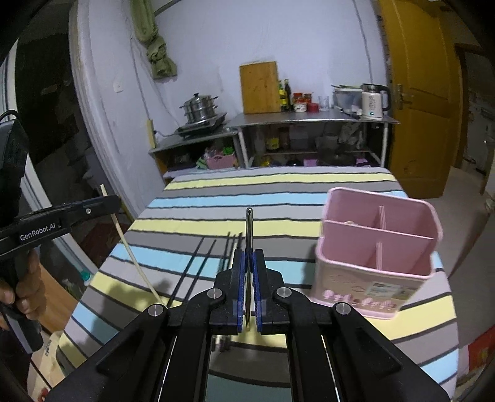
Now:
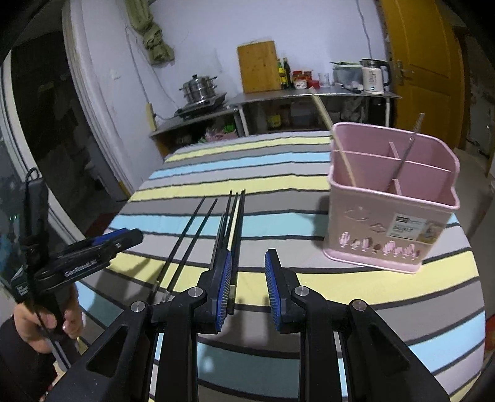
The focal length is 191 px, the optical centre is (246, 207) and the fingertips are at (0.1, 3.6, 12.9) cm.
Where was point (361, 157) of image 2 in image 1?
[349, 227]
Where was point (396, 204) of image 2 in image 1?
[374, 275]
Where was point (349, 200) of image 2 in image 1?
[333, 270]
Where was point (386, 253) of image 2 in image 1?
[365, 305]
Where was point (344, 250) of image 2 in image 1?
[328, 300]
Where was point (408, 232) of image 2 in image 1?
[384, 293]
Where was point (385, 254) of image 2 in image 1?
[364, 305]
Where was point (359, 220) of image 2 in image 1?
[342, 282]
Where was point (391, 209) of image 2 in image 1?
[369, 278]
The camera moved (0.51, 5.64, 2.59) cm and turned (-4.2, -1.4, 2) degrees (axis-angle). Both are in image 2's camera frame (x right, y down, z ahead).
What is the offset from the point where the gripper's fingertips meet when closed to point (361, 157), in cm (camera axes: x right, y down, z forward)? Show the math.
Match in image 1: (349, 227)
Lens distortion: too large to triangulate
Depth by eye ≈ 16.5 cm
Right of the camera ≈ 11.8 cm
Down from the camera ≈ -5.1 cm
Offset = (right, down, depth) − fingertips = (11.8, -5.1, 16.5) − (0.1, 3.6, 12.9) = (11.7, -8.7, 3.6) cm
Between the fingers? no
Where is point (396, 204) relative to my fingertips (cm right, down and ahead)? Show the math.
Match in image 1: (374, 275)
Lens distortion: too large to triangulate
Depth by eye ≈ 12.8 cm
Right of the camera ≈ 13.1 cm
Down from the camera ≈ -0.3 cm
Offset = (right, down, depth) − fingertips = (13.1, -0.3, 12.8) − (0.1, 3.6, 12.9) = (13.0, -3.9, -0.1) cm
Between the fingers? no
